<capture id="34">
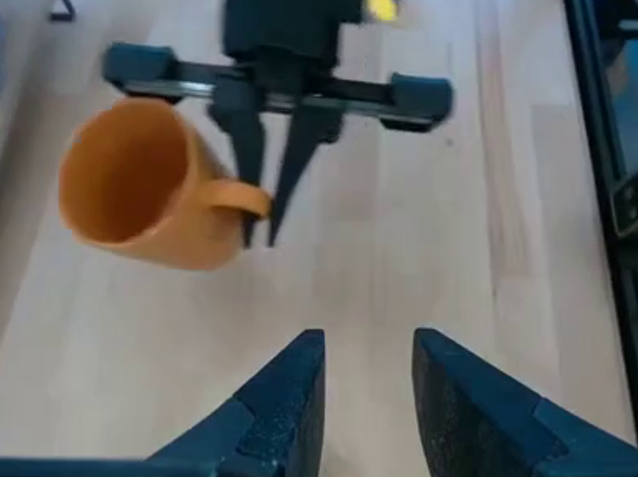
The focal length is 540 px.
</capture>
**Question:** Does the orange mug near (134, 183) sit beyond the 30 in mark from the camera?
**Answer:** No.

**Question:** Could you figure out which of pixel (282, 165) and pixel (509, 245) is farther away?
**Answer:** Pixel (509, 245) is the farther one.

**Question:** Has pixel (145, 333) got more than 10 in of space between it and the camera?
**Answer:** Yes.

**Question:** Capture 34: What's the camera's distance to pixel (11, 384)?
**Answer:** Roughly 15.5 in from the viewpoint.

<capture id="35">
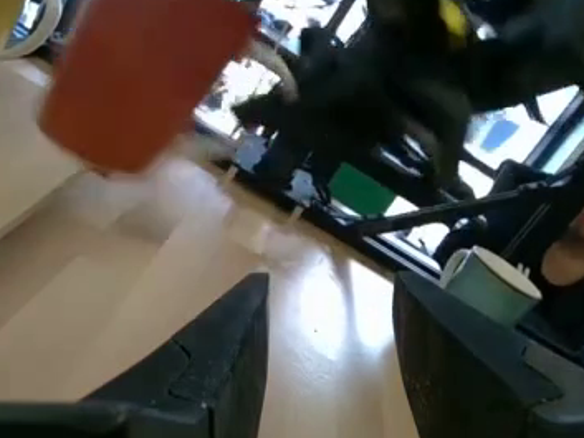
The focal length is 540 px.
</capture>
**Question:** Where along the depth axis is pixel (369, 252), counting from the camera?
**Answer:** Looks like 31.8 in.

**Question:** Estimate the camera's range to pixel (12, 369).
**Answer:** 11.5 in or so.

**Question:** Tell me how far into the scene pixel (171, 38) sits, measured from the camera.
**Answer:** Maybe 11.0 in.

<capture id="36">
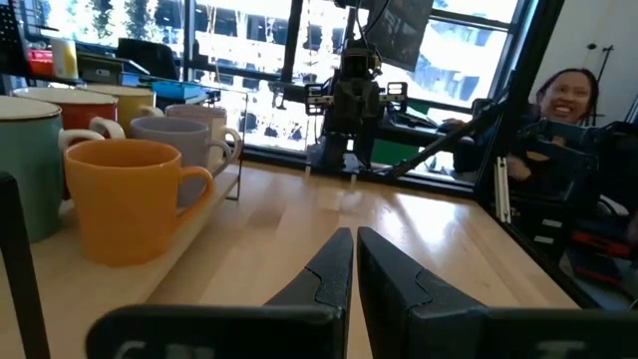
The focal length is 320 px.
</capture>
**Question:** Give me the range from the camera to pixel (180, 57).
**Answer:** That's 120.2 in.

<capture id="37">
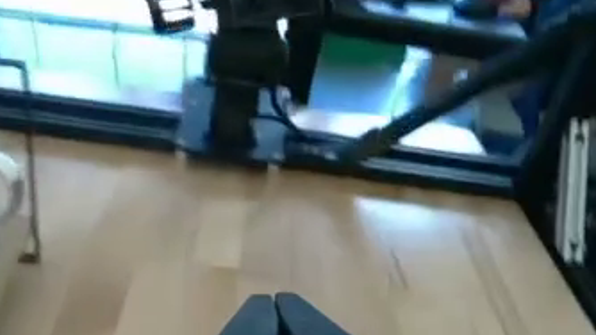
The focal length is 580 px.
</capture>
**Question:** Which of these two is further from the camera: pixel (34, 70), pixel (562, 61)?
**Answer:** That would be pixel (34, 70).

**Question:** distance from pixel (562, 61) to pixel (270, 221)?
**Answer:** Approximately 14.0 in.

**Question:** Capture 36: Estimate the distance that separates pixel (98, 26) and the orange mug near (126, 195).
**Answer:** Looks like 139.8 in.

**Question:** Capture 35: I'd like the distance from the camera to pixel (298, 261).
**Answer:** Looks like 25.4 in.

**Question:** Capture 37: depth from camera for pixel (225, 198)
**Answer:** Pixel (225, 198) sits about 24.8 in away.

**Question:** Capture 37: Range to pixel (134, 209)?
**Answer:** Close to 22.8 in.

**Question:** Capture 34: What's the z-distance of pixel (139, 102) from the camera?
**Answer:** 11.6 in or so.

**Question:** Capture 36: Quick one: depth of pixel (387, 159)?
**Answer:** 50.3 in.

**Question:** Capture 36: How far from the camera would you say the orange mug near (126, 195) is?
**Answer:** The camera is 10.2 in from the orange mug near (126, 195).

